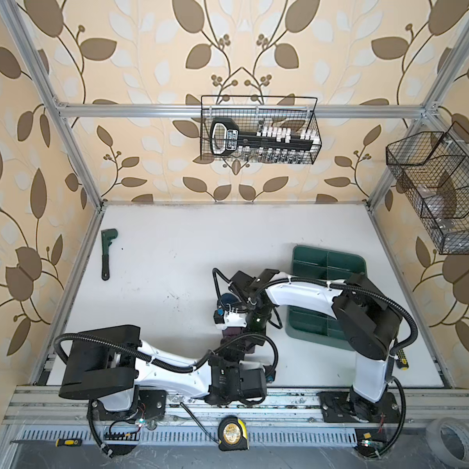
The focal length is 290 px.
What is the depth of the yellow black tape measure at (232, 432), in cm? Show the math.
Edges: (217, 433), (247, 432)
Real size ≈ 7.1 cm
Apparent size = √((247 - 217)² + (433 - 432)²) = 30 px
Depth = focal length · real size / apparent size = 290 · 7.1 / 30 = 68.6 cm
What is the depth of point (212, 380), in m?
0.553
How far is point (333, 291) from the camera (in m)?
0.535
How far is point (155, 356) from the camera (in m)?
0.478
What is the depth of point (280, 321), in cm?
71.4
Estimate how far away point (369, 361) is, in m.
0.505
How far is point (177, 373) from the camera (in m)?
0.487
